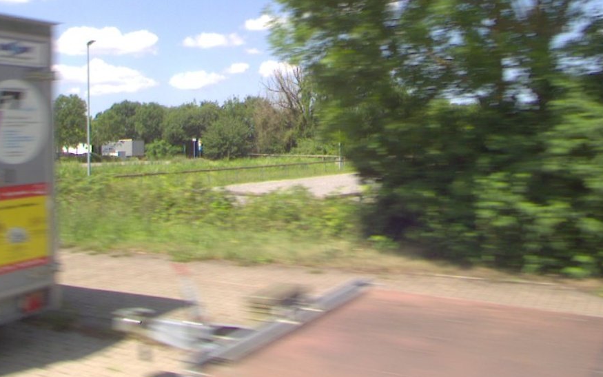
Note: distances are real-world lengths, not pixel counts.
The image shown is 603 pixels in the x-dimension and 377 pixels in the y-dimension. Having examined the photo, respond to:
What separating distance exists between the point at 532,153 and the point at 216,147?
5453 centimetres

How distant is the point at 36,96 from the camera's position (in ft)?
16.1

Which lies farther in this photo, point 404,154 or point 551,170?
point 404,154

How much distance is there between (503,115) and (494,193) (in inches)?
61.5

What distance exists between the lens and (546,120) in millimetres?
8227

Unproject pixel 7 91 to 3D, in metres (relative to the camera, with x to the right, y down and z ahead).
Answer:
(-2.10, -0.67, 4.68)

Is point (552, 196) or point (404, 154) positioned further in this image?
point (404, 154)

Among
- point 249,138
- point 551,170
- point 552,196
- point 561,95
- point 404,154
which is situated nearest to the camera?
point 551,170

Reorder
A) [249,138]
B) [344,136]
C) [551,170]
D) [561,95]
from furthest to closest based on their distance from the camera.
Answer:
[249,138], [344,136], [561,95], [551,170]

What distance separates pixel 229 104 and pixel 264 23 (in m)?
55.7

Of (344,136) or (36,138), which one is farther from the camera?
(344,136)

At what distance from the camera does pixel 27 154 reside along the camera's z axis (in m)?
4.88

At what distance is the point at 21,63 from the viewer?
4778 millimetres

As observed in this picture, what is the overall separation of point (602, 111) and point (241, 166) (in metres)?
48.6

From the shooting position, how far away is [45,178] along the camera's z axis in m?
5.04

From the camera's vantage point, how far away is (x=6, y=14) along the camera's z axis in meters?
4.57

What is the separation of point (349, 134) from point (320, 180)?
35941mm

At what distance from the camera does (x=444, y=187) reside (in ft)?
26.9

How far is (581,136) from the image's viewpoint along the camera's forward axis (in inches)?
260

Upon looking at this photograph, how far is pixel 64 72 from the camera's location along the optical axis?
483 cm

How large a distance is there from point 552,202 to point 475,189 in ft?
3.55

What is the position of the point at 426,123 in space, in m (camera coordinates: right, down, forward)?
(1.80, -0.92, 9.95)

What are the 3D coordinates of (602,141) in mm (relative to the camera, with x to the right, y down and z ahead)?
(2882, -439, 6698)
